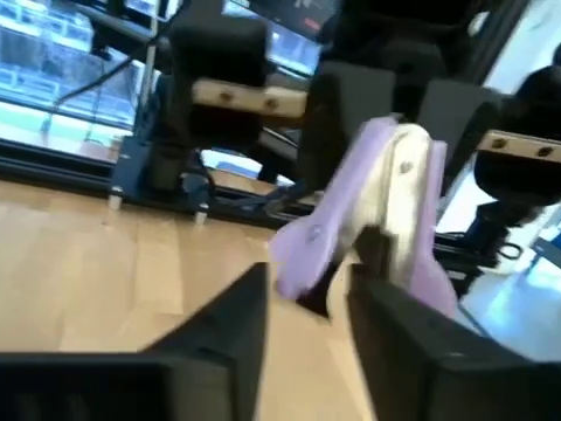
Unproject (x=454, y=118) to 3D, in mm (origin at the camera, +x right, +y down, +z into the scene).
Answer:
(67, -36, 149)

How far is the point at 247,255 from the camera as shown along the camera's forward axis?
18.30 inches

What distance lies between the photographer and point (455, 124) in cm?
14.8

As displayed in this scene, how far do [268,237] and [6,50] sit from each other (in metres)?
2.839

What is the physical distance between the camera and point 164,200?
47.0 centimetres

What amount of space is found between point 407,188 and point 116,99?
2868 millimetres

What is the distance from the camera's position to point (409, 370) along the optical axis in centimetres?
6.7

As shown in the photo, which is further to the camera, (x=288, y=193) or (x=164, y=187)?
(x=288, y=193)

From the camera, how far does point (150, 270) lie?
37.6 cm

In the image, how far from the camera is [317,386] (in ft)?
1.054

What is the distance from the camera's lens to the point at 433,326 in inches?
2.72

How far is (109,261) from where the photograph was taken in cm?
36.6

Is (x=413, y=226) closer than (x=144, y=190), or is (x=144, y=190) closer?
(x=413, y=226)

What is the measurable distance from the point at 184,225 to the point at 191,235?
23 millimetres

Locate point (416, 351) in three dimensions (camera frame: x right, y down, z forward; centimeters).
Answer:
(2.3, 2.4, 6.4)

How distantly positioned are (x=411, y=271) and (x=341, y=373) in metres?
0.271

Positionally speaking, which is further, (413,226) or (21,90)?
(21,90)
